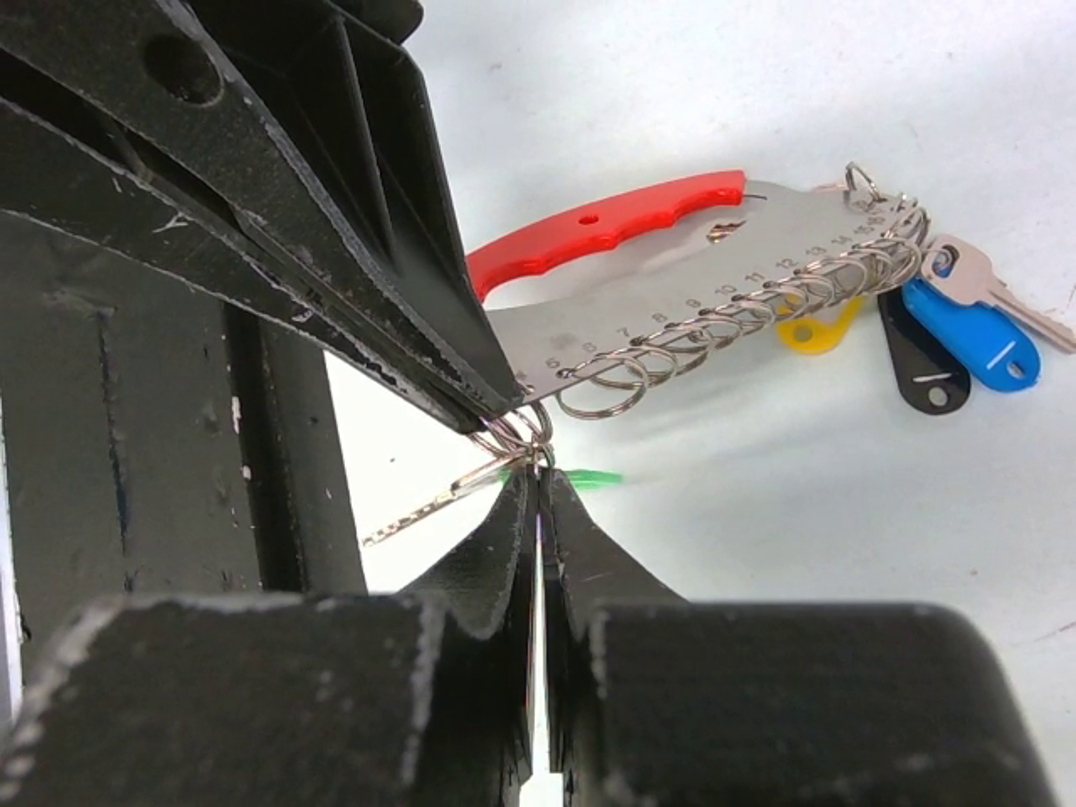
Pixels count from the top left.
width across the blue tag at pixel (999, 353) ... 2 cm.
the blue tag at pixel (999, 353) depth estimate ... 20 cm.
